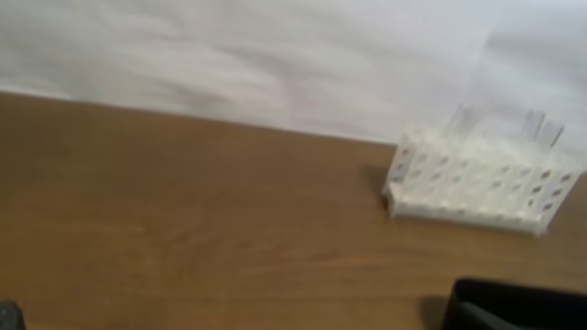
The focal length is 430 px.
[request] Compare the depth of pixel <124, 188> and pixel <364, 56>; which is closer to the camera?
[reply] Pixel <124, 188>.
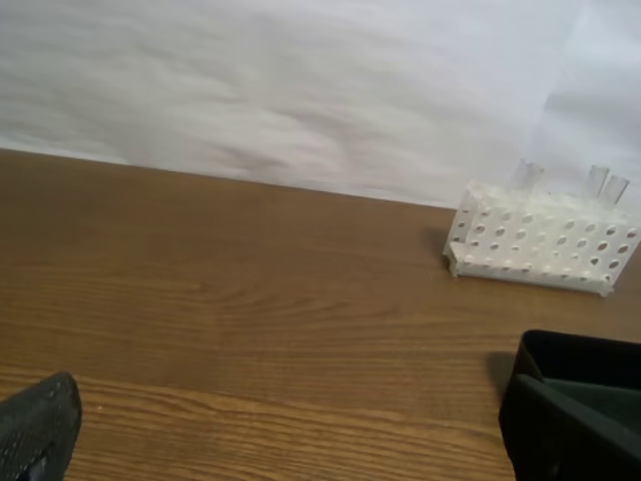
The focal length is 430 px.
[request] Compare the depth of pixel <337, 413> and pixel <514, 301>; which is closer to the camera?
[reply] Pixel <337, 413>.
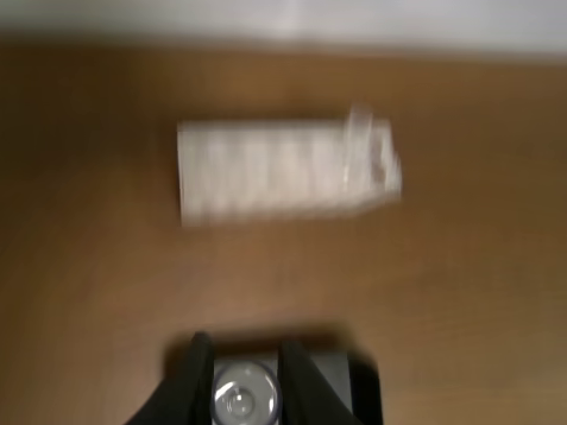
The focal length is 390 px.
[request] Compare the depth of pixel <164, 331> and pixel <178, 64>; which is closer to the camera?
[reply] Pixel <164, 331>.
